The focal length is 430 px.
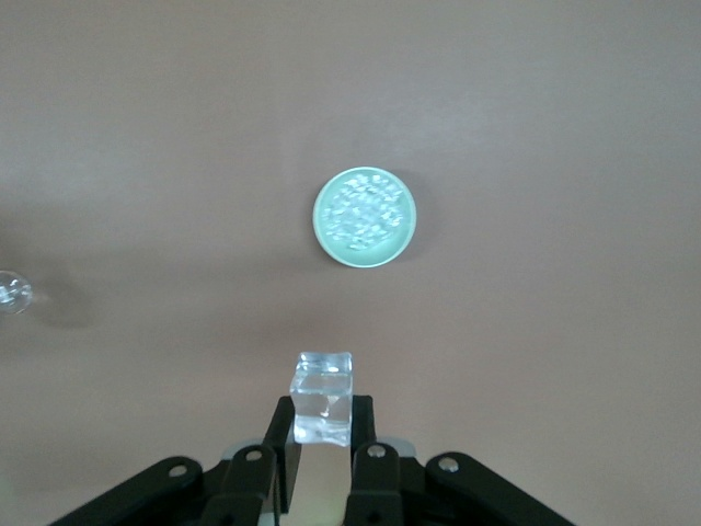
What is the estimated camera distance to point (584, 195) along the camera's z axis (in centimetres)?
61.0

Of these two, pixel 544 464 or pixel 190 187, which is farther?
pixel 544 464

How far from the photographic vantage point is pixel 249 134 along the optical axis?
599 mm

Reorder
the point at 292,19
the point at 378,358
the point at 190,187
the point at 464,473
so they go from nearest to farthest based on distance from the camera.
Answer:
1. the point at 464,473
2. the point at 292,19
3. the point at 190,187
4. the point at 378,358

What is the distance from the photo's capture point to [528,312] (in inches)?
25.35

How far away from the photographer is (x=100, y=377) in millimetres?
671

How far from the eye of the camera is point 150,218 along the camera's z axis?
62.2 centimetres

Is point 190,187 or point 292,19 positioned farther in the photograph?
point 190,187

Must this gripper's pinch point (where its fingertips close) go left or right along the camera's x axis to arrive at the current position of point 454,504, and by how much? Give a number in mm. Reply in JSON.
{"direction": "right", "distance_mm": 35}

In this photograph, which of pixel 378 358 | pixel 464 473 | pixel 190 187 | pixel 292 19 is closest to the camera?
pixel 464 473

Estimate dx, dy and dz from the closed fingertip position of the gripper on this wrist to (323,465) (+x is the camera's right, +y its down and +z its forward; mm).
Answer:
(-38, 271, 533)

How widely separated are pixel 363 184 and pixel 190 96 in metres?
0.27

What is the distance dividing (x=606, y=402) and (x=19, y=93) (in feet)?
3.25

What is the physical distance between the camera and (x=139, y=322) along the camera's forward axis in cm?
65.3

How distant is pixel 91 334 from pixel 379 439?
2.218 feet

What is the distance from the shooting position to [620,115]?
1.932ft

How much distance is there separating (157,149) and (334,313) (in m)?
0.35

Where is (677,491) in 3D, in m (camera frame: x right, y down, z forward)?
(0.540, 0.377, 0.701)

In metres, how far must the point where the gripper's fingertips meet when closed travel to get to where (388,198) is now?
0.45

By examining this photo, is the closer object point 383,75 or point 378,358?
point 383,75

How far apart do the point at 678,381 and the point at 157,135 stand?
0.88 metres

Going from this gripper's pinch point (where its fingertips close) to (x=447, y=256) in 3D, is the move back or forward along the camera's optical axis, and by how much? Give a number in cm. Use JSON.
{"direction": "forward", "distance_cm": 46.5}

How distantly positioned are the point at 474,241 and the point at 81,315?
24.05 inches

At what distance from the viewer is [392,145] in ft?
1.97

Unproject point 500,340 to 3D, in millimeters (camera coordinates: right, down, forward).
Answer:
(227, 117, 653)

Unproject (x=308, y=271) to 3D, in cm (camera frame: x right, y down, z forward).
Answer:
(-6.7, 1.0, 63.5)

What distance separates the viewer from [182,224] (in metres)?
0.62
